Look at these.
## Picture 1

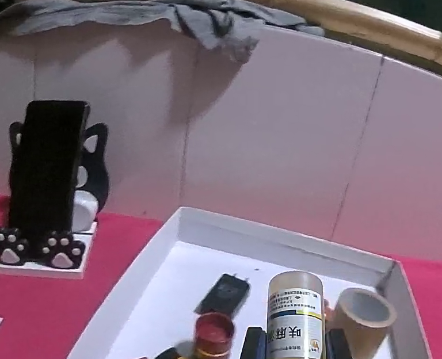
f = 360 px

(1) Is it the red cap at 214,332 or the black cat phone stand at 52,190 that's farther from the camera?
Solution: black cat phone stand
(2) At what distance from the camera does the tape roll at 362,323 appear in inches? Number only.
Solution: 9.3
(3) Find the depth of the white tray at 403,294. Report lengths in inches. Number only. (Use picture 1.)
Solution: 11.7
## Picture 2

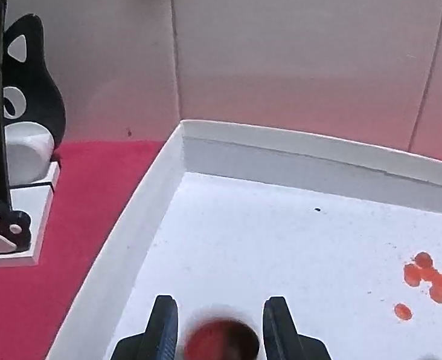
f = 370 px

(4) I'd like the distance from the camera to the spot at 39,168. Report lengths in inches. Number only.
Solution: 9.4
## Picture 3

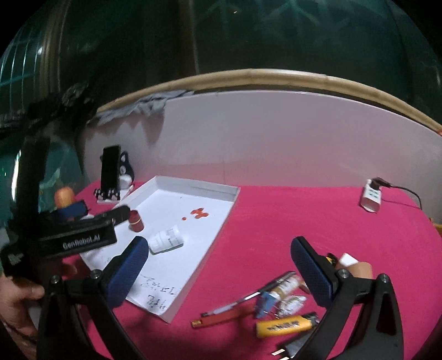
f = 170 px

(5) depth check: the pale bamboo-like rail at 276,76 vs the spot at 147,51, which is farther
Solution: spot at 147,51
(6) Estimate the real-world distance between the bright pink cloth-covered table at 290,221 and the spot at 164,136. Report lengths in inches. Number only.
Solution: 14.5
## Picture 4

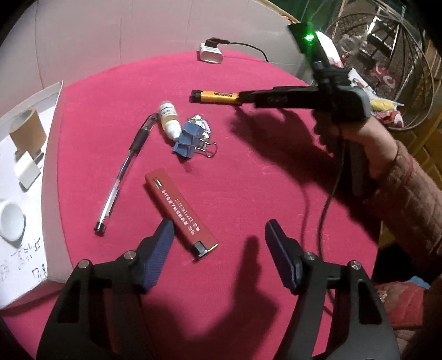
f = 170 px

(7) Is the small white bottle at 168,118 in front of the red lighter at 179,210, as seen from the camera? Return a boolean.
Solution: False
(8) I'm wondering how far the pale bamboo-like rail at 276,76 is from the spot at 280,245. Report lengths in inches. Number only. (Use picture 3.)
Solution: 14.7
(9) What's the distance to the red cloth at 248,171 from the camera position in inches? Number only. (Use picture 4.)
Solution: 6.5
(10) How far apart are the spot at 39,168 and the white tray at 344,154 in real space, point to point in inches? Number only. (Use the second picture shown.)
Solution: 8.1
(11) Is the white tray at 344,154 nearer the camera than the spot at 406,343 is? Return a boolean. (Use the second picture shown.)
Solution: False
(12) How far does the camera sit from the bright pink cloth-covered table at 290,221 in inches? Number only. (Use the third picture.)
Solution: 12.1
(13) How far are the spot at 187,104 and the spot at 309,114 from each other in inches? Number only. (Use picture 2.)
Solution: 3.6
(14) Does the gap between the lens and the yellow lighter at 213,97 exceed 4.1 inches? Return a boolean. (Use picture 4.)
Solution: True
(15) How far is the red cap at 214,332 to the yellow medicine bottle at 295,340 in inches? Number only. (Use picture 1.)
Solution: 5.6
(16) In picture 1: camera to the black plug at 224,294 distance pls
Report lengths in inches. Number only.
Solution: 11.5
